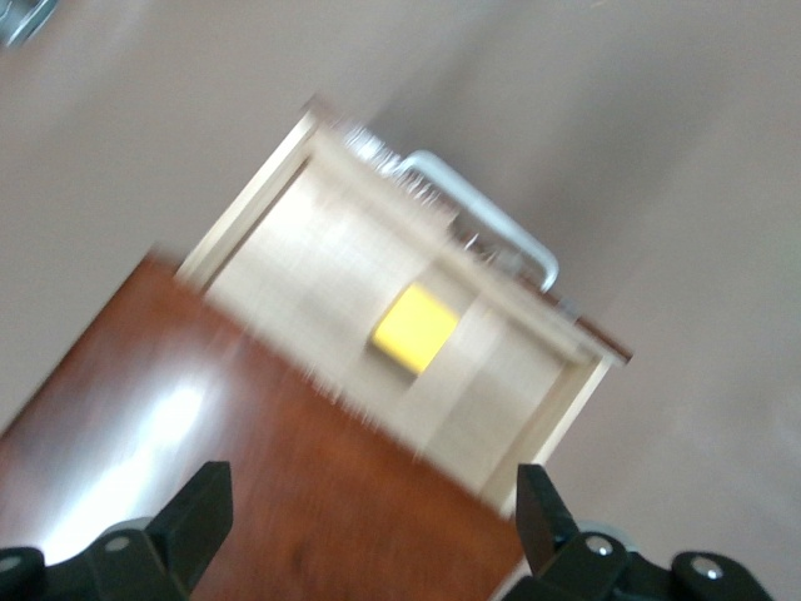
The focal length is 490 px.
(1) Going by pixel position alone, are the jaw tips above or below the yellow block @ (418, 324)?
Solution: In the image, the jaw tips are below the yellow block @ (418, 324).
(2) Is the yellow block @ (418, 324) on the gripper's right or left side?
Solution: Looks like right.
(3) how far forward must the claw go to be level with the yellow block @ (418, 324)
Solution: 0.340 m more.
